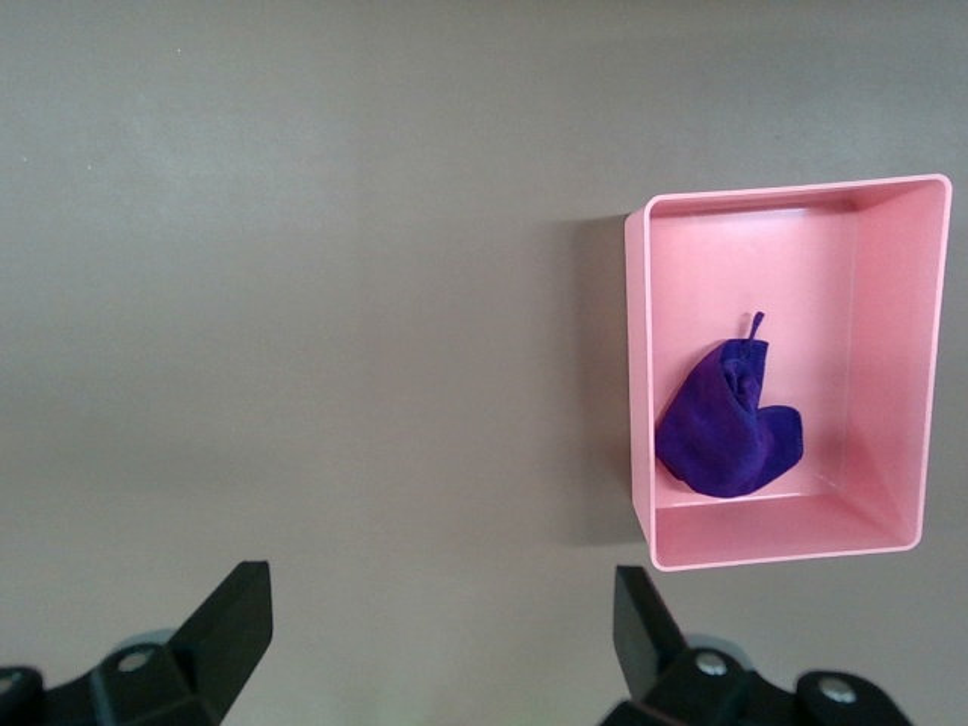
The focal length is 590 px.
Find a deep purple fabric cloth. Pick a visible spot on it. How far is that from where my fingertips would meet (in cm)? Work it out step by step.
Where the fingertips would meet: at (449, 578), depth ≈ 16.4 cm
Deep purple fabric cloth: at (723, 445), depth ≈ 53.5 cm
Forward = object depth − fingertip depth = 53.5 − 16.4 = 37.1 cm
Right of the fingertips ≈ 22.7 cm
Down from the fingertips ≈ 1.4 cm
Straight-line distance = √(forward² + right² + down²) = √(37.1² + 22.7² + 1.4²) = 43.5 cm
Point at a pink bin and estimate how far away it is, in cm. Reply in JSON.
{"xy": [838, 260], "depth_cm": 56.0}
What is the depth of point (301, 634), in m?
0.631
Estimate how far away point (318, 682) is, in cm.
64.4
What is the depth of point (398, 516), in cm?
60.6
